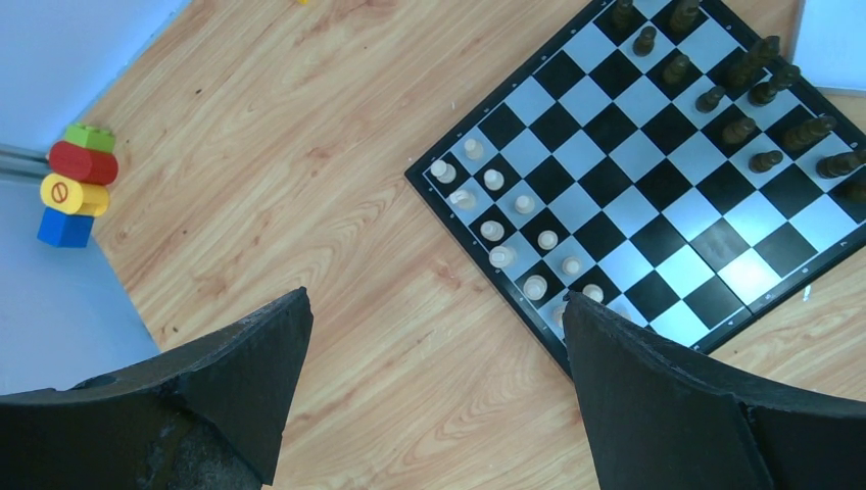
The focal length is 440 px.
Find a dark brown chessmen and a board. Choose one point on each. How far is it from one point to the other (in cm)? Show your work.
Dark brown chessmen: at (816, 128), depth ~ 30.0 cm
Board: at (702, 237), depth ~ 34.6 cm
Difference in the image plane ~ 9.0 cm
Depth difference = 34.6 - 30.0 = 4.6 cm
Total distance = sqrt(difference in the image plane**2 + depth difference**2) = sqrt(9.0**2 + 4.6**2) = 10.1 cm
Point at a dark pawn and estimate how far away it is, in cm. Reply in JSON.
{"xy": [762, 94], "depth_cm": 32.5}
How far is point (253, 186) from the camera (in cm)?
46.7
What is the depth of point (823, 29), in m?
0.338
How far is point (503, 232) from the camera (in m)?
0.385
